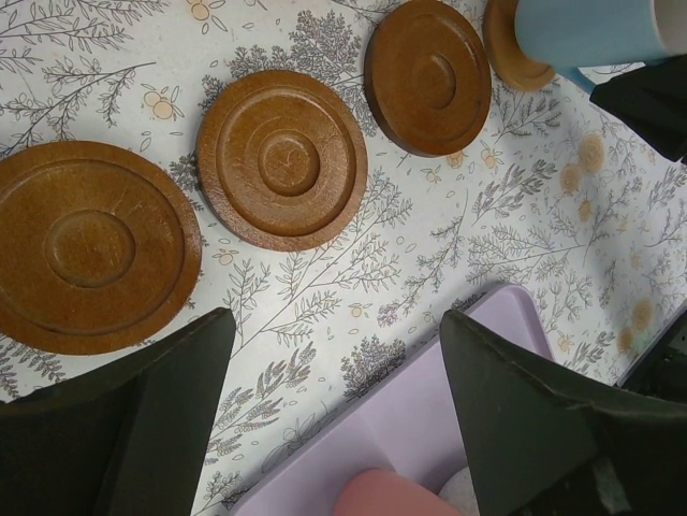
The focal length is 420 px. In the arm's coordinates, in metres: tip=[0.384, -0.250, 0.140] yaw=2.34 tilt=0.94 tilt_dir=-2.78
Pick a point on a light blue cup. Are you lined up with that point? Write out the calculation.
Light blue cup: at (569, 34)
Where the gripper would land, going straight down: (243, 285)
Gap right in the picture ≈ 0.205 m
Gap up in the picture ≈ 0.172 m
Picture right, in the arm's axes = (cos(yaw), sin(yaw)) = (cos(2.34), sin(2.34)) = (-0.696, 0.718)
Picture up, in the arm's axes = (-sin(yaw), cos(yaw)) = (-0.718, -0.696)
Move = gap right × picture right + gap up × picture up = 0.205 × (-0.696, 0.718) + 0.172 × (-0.718, -0.696) = (-0.266, 0.027) m
Goal = tip + move = (0.384, -0.250) + (-0.266, 0.027) = (0.118, -0.223) m
Length of the move = √((-0.266)² + 0.027²) = 0.267 m
Lined up (within 0.02 m)? 0.267 ≥ 0.02, so no
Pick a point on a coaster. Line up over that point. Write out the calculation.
Coaster: at (101, 233)
Where the gripper would land, going straight down: (243, 285)
Gap right in the picture ≈ -0.077 m
Gap up in the picture ≈ 0.031 m
Picture right, in the arm's axes = (cos(yaw), sin(yaw)) = (cos(2.34), sin(2.34)) = (-0.696, 0.718)
Picture up, in the arm's axes = (-sin(yaw), cos(yaw)) = (-0.718, -0.696)
Move = gap right × picture right + gap up × picture up = -0.077 × (-0.696, 0.718) + 0.031 × (-0.718, -0.696) = (0.031, -0.077) m
Goal = tip + move = (0.384, -0.250) + (0.031, -0.077) = (0.415, -0.327) m
Length of the move = √(0.031² + (-0.077)²) = 0.083 m
Lined up before moving (within 0.02 m)? 0.083 ≥ 0.02, so no
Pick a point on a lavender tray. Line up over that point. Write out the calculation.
Lavender tray: at (402, 429)
Where the gripper would land, going straight down: (243, 285)
Gap right in the picture ≈ 0.122 m
Gap up in the picture ≈ -0.115 m
Picture right, in the arm's axes = (cos(yaw), sin(yaw)) = (cos(2.34), sin(2.34)) = (-0.696, 0.718)
Picture up, in the arm's axes = (-sin(yaw), cos(yaw)) = (-0.718, -0.696)
Move = gap right × picture right + gap up × picture up = 0.122 × (-0.696, 0.718) + (-0.115) × (-0.718, -0.696) = (-0.002, 0.168) m
Goal = tip + move = (0.384, -0.250) + (-0.002, 0.168) = (0.382, -0.082) m
Length of the move = √((-0.002)² + 0.168²) = 0.168 m
Lined up before moving (within 0.02 m)? 0.168 ≥ 0.02, so no
